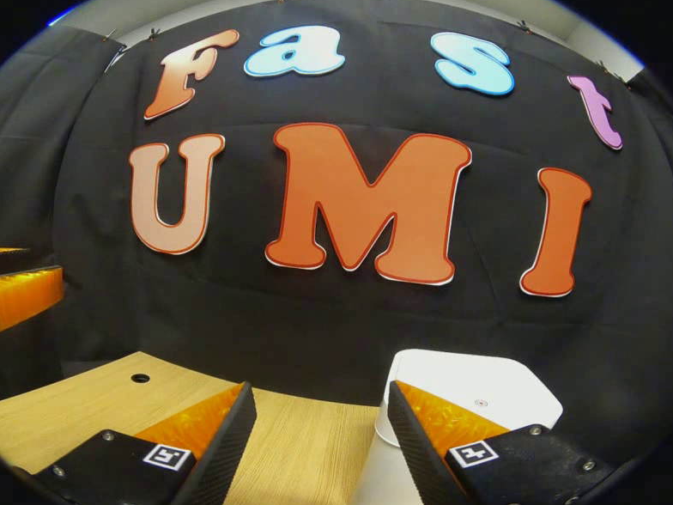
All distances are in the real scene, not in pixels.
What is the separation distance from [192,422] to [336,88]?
568 mm

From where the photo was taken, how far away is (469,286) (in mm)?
468

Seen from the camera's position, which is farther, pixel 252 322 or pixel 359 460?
pixel 252 322

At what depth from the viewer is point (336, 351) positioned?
537mm

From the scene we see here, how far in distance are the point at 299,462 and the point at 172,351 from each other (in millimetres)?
496

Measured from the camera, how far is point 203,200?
1.638 ft

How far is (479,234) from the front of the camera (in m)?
0.449

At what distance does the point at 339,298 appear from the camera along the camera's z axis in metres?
0.507

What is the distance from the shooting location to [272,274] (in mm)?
514

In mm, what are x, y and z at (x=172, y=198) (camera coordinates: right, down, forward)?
(-350, -139, 512)

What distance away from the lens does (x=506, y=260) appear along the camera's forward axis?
450 millimetres

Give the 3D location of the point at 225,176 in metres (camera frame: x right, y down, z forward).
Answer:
(-0.211, -0.170, 0.485)

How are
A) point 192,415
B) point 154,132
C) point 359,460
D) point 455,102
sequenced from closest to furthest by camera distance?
1. point 192,415
2. point 359,460
3. point 455,102
4. point 154,132

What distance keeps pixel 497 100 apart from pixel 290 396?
89.5 centimetres

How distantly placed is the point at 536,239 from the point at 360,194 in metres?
0.357

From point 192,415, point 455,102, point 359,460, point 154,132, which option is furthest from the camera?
point 154,132

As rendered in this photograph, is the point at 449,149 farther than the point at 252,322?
No

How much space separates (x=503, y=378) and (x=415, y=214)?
327mm

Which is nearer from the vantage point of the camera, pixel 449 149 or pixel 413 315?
pixel 449 149

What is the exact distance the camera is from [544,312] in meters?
0.452

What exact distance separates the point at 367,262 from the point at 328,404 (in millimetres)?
416

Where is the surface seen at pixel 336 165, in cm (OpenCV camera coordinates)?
(0.1, -16.9, 45.0)

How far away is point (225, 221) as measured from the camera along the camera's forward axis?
0.502 metres
